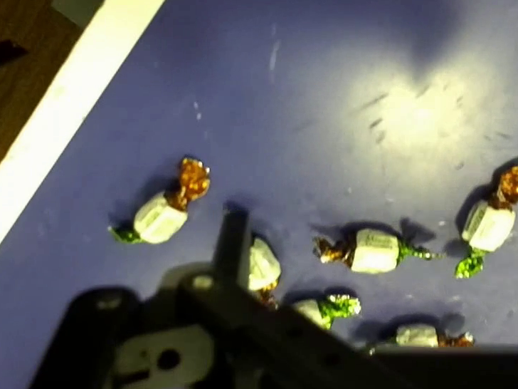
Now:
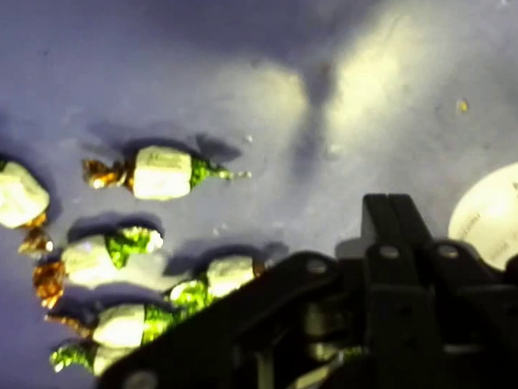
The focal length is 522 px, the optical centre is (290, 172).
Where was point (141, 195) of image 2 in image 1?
[357, 269]
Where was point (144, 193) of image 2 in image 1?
[360, 267]
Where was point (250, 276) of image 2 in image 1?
[434, 343]
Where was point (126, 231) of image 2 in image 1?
[333, 298]
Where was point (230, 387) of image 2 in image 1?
on the gripper
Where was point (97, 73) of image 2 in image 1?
[332, 171]
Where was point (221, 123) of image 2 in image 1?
[422, 211]
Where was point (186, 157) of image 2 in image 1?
[394, 239]
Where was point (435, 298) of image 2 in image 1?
on the gripper
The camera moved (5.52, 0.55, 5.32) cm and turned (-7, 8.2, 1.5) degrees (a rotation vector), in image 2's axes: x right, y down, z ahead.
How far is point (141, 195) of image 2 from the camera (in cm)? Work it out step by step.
In image 1: (357, 269)
Lens distortion: small
With the camera's turn undone = (357, 269) rotated by (7, -8.2, -1.5) degrees = (283, 203)
Disparity in x = 283 - 141 = 142 px
Pixels from centre = 283 - 290 = -7 px
Depth = (focal length · move right - pixels from centre · move ahead) / disparity = (522 · 5.52 - (-7) · 5.32) / 142 = (2881.44 - (-37.24)) / 142 = 2918.68 / 142 = 20.6 cm
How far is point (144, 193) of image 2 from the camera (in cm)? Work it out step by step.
In image 1: (360, 267)
Lens distortion: small
With the camera's turn undone = (360, 267) rotated by (7, -8.2, -1.5) degrees = (286, 201)
Disparity in x = 286 - 144 = 142 px
Pixels from centre = 286 - 290 = -4 px
Depth = (focal length · move right - pixels from centre · move ahead) / disparity = (522 · 5.52 - (-4) · 5.32) / 142 = (2881.44 - (-21.28)) / 142 = 2902.72 / 142 = 20.4 cm
